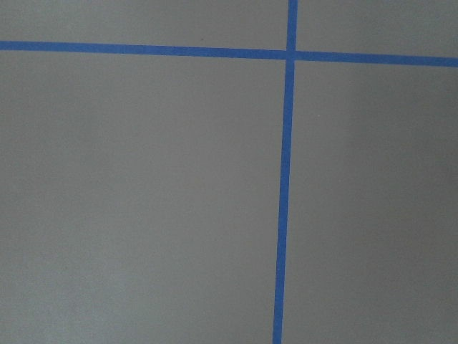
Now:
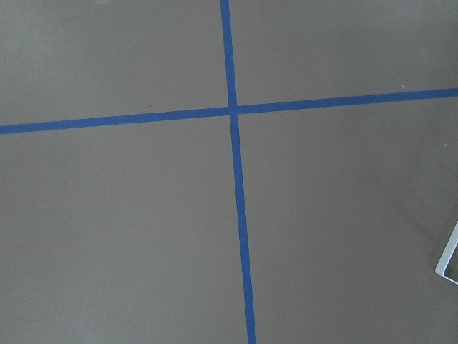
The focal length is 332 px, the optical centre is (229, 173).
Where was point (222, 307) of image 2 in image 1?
[252, 261]
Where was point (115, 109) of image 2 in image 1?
[164, 38]
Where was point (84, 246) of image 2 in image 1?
[115, 180]
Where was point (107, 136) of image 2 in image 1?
[152, 67]
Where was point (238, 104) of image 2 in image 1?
[297, 49]
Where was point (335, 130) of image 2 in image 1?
[397, 91]
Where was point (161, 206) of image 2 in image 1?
[201, 149]
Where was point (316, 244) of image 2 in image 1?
[358, 208]
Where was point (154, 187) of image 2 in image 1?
[196, 128]
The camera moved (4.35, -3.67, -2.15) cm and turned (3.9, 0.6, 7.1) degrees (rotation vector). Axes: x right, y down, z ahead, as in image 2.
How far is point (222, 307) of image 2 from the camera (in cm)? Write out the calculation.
In image 1: (252, 261)
Lens distortion: small
With the camera's turn undone = (252, 261) rotated by (-3.9, -0.6, -7.1) degrees = (261, 282)
Shift in x = 261 - 222 = 39 px
Pixels from centre = 261 - 229 = 32 px
Depth = (focal length * move right - pixels from centre * move ahead) / shift = (332 * 4.35 - 32 * (-2.15)) / 39 = (1444.2 - (-68.8)) / 39 = 1513 / 39 = 38.8 cm
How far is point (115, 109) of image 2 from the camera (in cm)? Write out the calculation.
In image 1: (164, 38)
Lens distortion: small
With the camera's turn undone = (164, 38) rotated by (-3.9, -0.6, -7.1) degrees = (148, 72)
Shift in y = 72 - 109 = -37 px
Pixels from centre = 72 - 173 = -101 px
Depth = (focal length * move down - pixels from centre * move ahead) / shift = (332 * (-3.67) - (-101) * (-2.15)) / (-37) = (-1218.44 - 217.15) / (-37) = -1435.59 / (-37) = 38.8 cm
